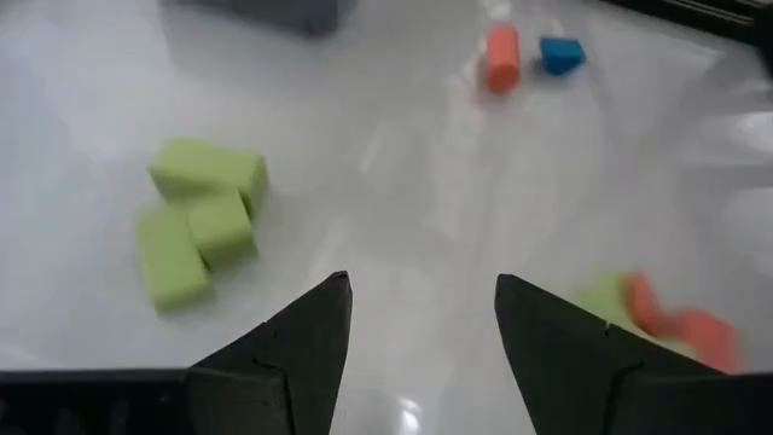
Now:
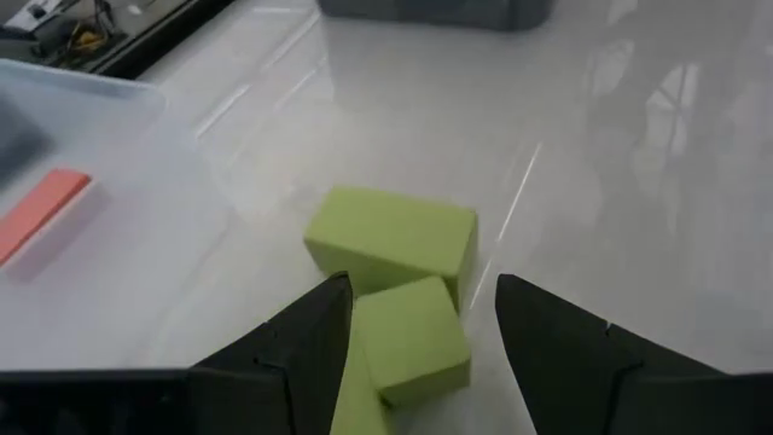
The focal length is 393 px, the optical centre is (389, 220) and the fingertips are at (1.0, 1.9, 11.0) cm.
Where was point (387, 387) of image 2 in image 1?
[205, 249]
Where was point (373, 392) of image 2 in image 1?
[195, 248]
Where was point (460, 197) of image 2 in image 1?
[261, 149]
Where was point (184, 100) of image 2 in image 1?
[30, 47]
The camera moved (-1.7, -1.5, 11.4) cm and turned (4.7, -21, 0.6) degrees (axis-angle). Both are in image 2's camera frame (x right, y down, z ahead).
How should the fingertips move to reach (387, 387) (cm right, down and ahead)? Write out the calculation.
Match in image 1: (205, 249)
Lens distortion: small
Without the rotation = (205, 249) rotated by (-4.7, 21, -0.6) degrees = (361, 279)
Disparity in y = 279 - 387 = -108 px
Pixels from centre = 279 - 220 = 59 px
Depth = (focal length * move down - pixels from centre * move ahead) / disparity = (393 * (-1.5) - 59 * 11.4) / (-108) = (-589.5 - 672.6) / (-108) = -1262.1 / (-108) = 11.7 cm
Right of the camera = (x - centre x) * depth / focal length = (387 - 389) * 11.7 / 393 = -0.1 cm
Down from the camera = (y - centre y) * depth / focal length = (387 - 220) * 11.7 / 393 = 5.0 cm
From the fingertips = (right, down, depth) - fingertips = (-0.1, 5.0, 11.7) - (1.0, 1.9, 11.0) = (-1.1, 3.1, 0.7) cm
Would the fingertips close on that exact spot? no
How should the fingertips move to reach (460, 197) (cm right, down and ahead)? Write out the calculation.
Match in image 1: (261, 149)
Lens distortion: small
Without the rotation = (261, 149) rotated by (-4.7, 21, -0.6) degrees = (409, 185)
Disparity in x = 409 - 460 = -51 px
Pixels from centre = 409 - 389 = 20 px
Depth = (focal length * move right - pixels from centre * move ahead) / disparity = (393 * (-1.7) - 20 * 11.4) / (-51) = (-668.1 - 228) / (-51) = -896.1 / (-51) = 17.6 cm
Right of the camera = (x - centre x) * depth / focal length = (460 - 389) * 17.6 / 393 = 3.2 cm
Down from the camera = (y - centre y) * depth / focal length = (197 - 220) * 17.6 / 393 = -1.0 cm
From the fingertips = (right, down, depth) - fingertips = (3.2, -1.0, 17.6) - (1.0, 1.9, 11.0) = (2.2, -2.9, 6.6) cm
Would the fingertips close on that exact spot? no
